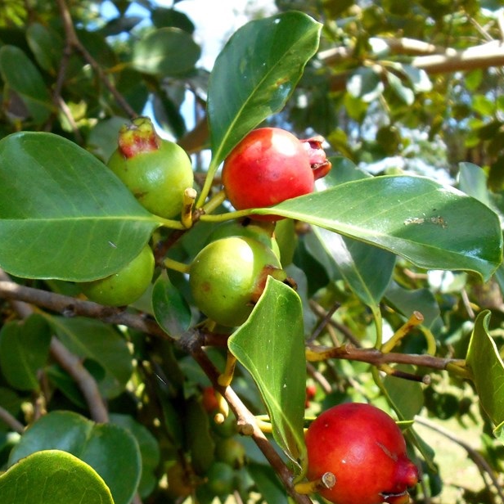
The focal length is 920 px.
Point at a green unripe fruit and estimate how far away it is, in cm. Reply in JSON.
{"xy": [152, 168], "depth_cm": 24.6}
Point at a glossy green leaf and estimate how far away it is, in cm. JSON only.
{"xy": [407, 220], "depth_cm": 23.7}
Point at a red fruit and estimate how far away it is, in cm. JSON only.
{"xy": [360, 456], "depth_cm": 22.2}
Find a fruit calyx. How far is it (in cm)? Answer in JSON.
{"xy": [138, 137], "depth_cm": 24.6}
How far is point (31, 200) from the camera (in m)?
0.227
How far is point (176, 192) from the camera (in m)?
0.248
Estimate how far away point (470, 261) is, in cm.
23.2
